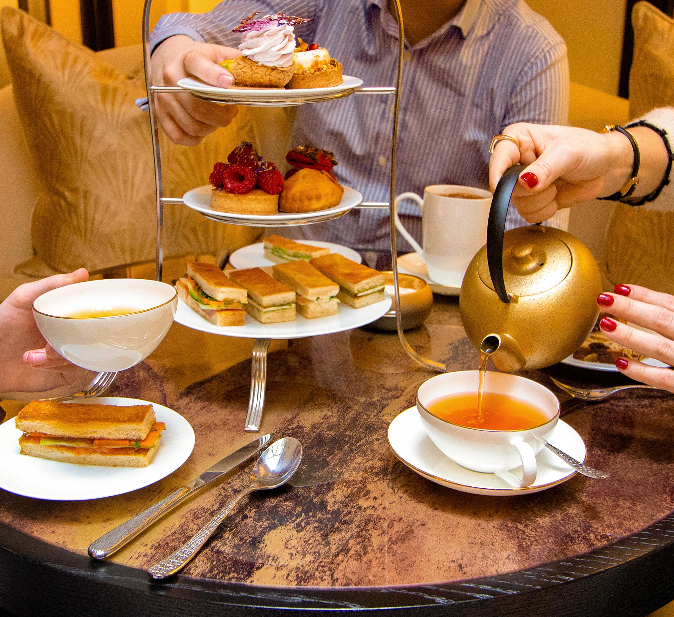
> The bottom tier plate at (288, 328) or the silver spoon at (261, 480), which one's closer? Answer in a sentence.
Of the silver spoon at (261, 480) and the bottom tier plate at (288, 328), the shallower in depth is the silver spoon.
> Would the top tier plate at (269, 93) be more than 100 cm from the camera in this shot?
no
> How far apart, point to point, are the white saucer at (468, 479) and the silver knife at (172, 500)? Answer in a sentence.
The real-world distance between the white saucer at (468, 479) and the silver knife at (172, 500) is approximately 23.7 cm.
> Estimate how far from the lens the white saucer at (468, 479) is. Answer in a sentence.
Looking through the camera, the white saucer at (468, 479) is about 79.3 cm away.
> How far into the scene is point (637, 462), counting from the camera? Answer in a sentence.
The distance from the camera to point (637, 462) is 85.9 cm.
> Tell me the distance from the camera to the silver knife. Answer in a sentence.
The depth of the silver knife is 77.8 cm.
> Give the depth of the gold teapot relative to the camera. Answer in a sentence.
Relative to the camera, the gold teapot sits at a depth of 86.0 cm.
